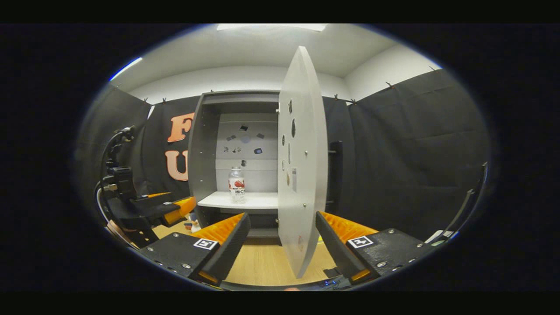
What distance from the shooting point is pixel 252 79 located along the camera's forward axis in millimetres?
1706

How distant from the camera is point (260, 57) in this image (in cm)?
155.6

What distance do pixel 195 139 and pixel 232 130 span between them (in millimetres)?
341

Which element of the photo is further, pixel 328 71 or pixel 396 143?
pixel 328 71

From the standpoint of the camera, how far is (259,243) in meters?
0.631

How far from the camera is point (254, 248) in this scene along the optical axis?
584 mm

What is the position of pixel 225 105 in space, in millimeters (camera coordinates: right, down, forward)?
(-284, -327, 628)

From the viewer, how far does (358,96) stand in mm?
1809

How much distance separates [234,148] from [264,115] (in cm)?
31.0

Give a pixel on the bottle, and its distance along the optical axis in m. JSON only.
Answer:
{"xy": [236, 185], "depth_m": 0.562}

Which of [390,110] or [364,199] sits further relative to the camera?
[364,199]

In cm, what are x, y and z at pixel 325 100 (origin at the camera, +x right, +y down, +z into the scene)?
(44.0, -67.6, 121.2)

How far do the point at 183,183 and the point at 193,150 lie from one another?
0.667 meters

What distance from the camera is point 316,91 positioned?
17.2 cm

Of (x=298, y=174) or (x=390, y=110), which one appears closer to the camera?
(x=298, y=174)

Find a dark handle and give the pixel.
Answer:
[334, 170]

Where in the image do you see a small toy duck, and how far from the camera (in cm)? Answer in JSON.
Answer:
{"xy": [192, 225], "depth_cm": 61.3}

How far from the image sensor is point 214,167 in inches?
31.37

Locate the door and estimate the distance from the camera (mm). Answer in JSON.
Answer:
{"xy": [302, 175], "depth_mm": 218}

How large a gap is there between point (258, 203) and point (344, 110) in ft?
4.078

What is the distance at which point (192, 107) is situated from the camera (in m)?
0.978
